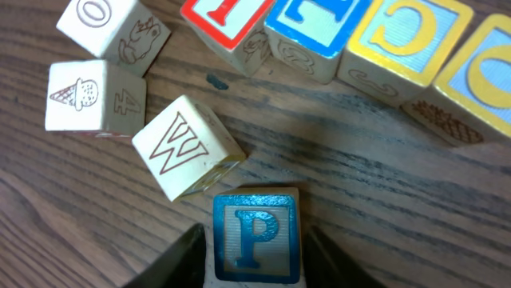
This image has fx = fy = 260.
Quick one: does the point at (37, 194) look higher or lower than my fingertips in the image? Higher
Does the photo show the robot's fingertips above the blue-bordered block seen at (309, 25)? No
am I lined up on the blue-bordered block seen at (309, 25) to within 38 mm No
